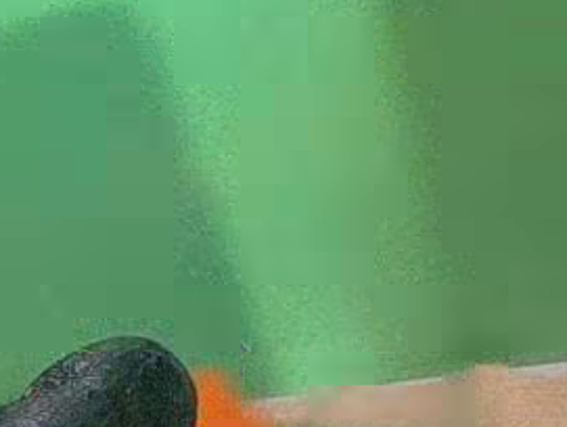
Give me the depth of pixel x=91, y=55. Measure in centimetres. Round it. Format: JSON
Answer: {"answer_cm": 33}
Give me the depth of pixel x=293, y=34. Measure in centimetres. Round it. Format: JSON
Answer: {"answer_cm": 31}
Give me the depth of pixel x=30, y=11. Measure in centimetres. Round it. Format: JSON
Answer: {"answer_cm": 33}
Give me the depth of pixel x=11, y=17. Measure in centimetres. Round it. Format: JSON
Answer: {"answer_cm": 33}
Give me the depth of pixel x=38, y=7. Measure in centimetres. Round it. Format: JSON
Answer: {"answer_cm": 33}
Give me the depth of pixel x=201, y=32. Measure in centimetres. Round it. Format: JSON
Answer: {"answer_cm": 32}
